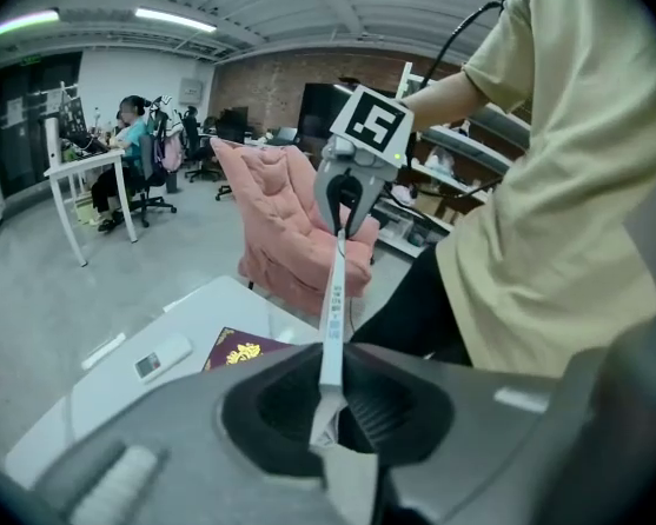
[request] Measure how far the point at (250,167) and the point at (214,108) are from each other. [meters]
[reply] It's about 4.654 m.
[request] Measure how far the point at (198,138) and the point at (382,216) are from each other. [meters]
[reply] It's about 3.075 m.
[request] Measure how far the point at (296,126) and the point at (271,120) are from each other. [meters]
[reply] It's about 0.582 m.
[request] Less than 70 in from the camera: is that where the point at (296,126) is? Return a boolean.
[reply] False
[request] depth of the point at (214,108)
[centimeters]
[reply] Depth: 296.1 cm.
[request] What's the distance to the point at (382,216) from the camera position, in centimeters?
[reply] 167.3 cm, roughly.
